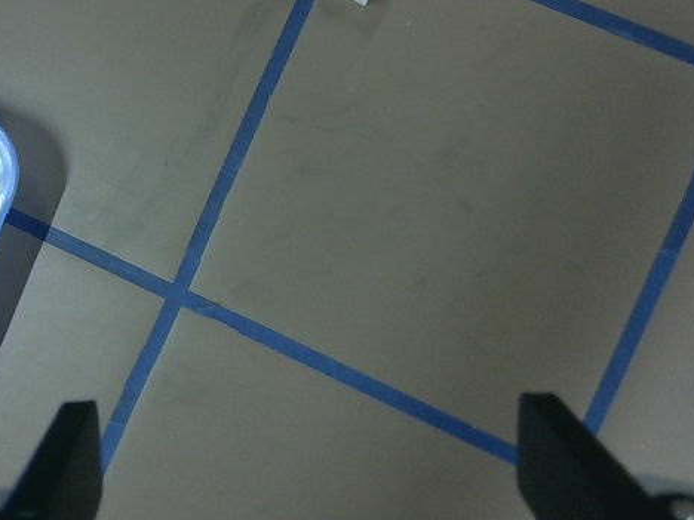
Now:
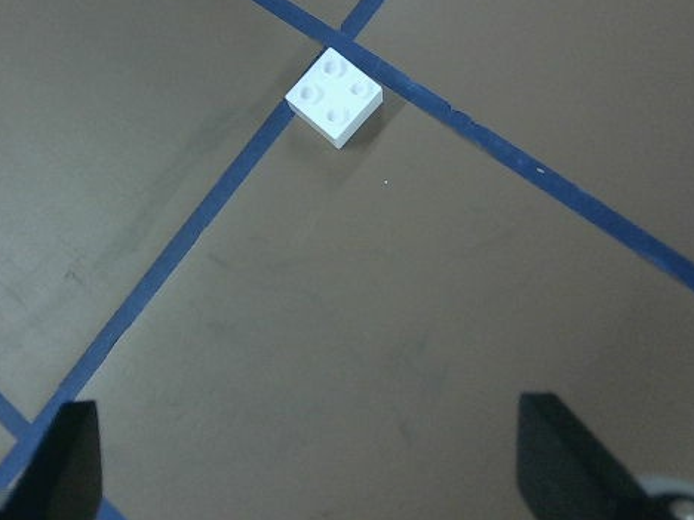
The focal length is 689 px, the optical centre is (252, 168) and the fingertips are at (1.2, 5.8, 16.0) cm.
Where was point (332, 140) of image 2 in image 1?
out of view
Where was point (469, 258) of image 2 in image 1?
[486, 67]
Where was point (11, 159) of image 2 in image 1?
[86, 81]
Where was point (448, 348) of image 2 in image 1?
[484, 139]
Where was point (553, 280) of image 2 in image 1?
[553, 68]
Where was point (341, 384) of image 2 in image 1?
[410, 186]
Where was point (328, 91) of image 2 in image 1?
out of view
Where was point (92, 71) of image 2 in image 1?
out of view
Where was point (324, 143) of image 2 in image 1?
[350, 4]
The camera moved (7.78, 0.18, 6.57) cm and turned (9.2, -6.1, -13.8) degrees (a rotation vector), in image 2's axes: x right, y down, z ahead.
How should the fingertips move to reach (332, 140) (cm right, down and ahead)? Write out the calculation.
Same point in image 1: out of view, so can't triangulate
Depth by eye: about 31.0 cm
Right of the camera = (x - centre x) * depth / focal length = (332 - 252) * 31.0 / 689 = 3.6 cm
Down from the camera = (y - centre y) * depth / focal length = (140 - 168) * 31.0 / 689 = -1.3 cm
From the fingertips = (right, down, depth) - fingertips = (3.6, -1.3, 31.0) - (1.2, 5.8, 16.0) = (2.4, -7.1, 15.0) cm
Would closing now pinch that exact spot? no
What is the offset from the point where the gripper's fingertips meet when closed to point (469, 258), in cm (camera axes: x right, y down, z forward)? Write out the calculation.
Same point in image 1: (486, 67)
Lens distortion: small
Corrected for the turn = (486, 67) rotated by (-9.2, 6.1, 13.8) degrees = (574, 245)
Disparity in x = 574 - 469 = 105 px
Pixels from centre = 574 - 252 = 322 px
Depth = (focal length * move right - pixels from centre * move ahead) / disparity = (689 * 7.78 - 322 * 6.57) / 105 = (5360.42 - 2115.54) / 105 = 3244.88 / 105 = 30.9 cm
Right of the camera = (x - centre x) * depth / focal length = (469 - 252) * 30.9 / 689 = 9.7 cm
Down from the camera = (y - centre y) * depth / focal length = (258 - 168) * 30.9 / 689 = 4.0 cm
From the fingertips = (right, down, depth) - fingertips = (9.7, 4.0, 30.9) - (1.2, 5.8, 16.0) = (8.5, -1.8, 14.9) cm
Would closing now pinch that exact spot? no
